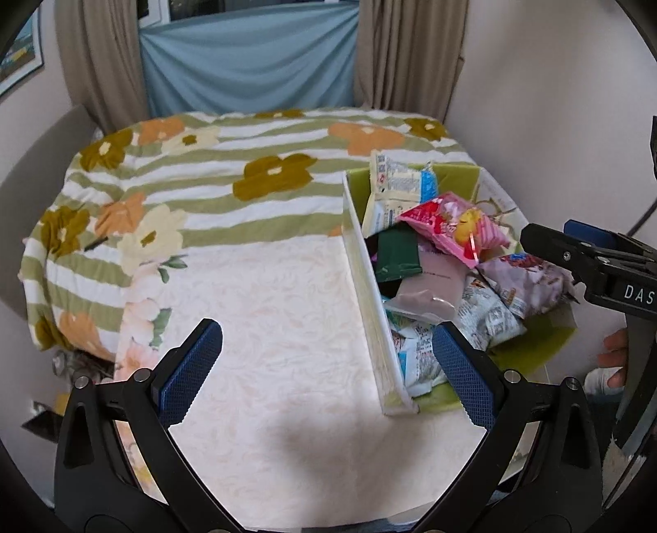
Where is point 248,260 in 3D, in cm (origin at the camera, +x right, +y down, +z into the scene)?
(-12.6, 1.6, 38.7)

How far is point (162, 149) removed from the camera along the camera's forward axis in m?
0.840

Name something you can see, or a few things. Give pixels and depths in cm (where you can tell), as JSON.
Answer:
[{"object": "blue-and-white packet", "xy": [403, 184], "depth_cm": 29.3}, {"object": "white-walled box", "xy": [365, 295]}, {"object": "dark green packet", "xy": [398, 254], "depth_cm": 26.7}, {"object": "pink marshmallow bag", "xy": [451, 229], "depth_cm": 24.2}, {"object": "green-striped flowered cover", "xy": [205, 184], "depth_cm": 75.7}, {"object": "pale mat", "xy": [267, 328], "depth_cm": 32.1}]

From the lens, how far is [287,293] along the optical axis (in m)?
0.353

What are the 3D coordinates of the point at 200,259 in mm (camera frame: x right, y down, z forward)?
(-216, 15, 389)

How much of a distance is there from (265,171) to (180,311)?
0.574 m

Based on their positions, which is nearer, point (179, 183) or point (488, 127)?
point (179, 183)

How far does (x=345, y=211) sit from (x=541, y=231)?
246 mm

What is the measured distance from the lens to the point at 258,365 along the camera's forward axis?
28.9cm

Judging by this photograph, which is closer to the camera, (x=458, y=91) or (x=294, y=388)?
(x=294, y=388)

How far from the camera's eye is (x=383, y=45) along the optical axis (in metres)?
0.894

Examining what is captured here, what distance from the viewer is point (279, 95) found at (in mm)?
1235

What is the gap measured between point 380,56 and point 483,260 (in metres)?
1.194

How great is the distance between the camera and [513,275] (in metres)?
0.222

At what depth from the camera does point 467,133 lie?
1047mm

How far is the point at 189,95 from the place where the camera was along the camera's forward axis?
3.612 ft

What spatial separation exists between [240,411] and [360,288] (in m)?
0.219

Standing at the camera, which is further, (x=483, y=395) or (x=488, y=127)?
(x=488, y=127)
